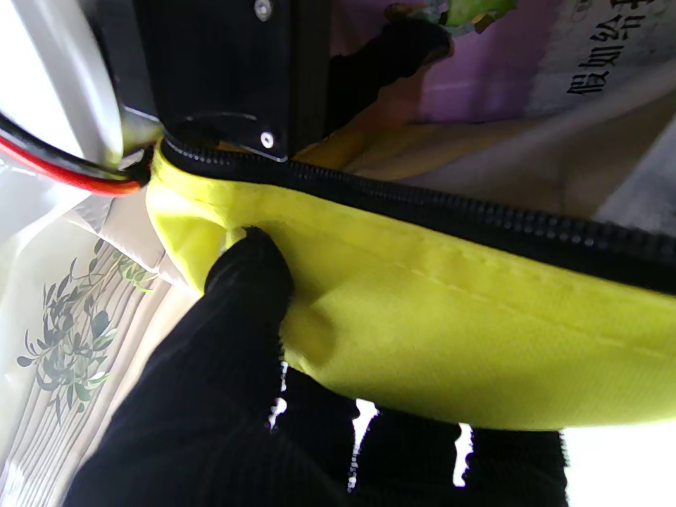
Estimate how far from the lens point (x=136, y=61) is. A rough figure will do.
I'd estimate 8 centimetres.
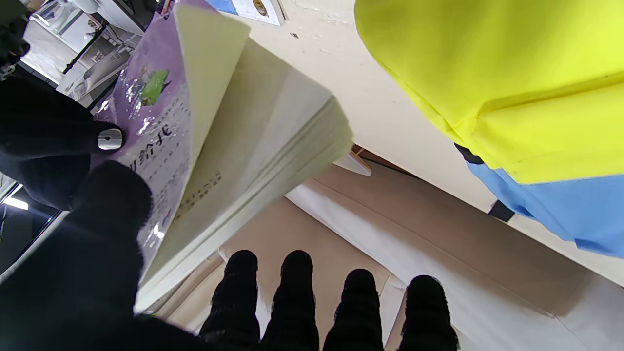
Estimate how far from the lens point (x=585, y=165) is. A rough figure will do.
I'd estimate 16 centimetres.
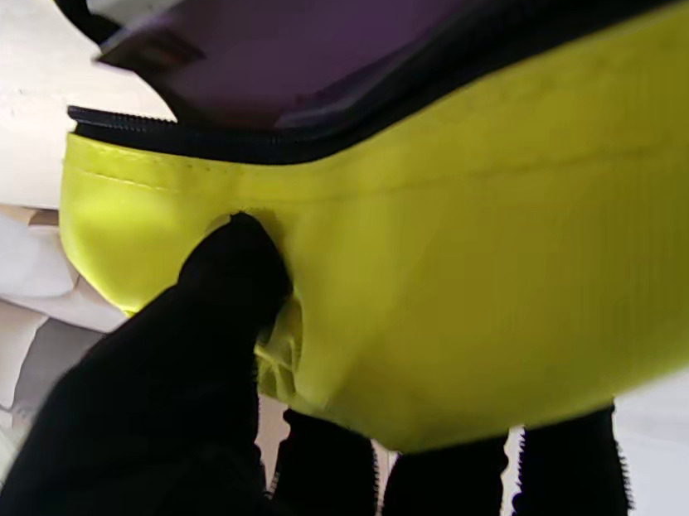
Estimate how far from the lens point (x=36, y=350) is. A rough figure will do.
I'd estimate 84 centimetres.
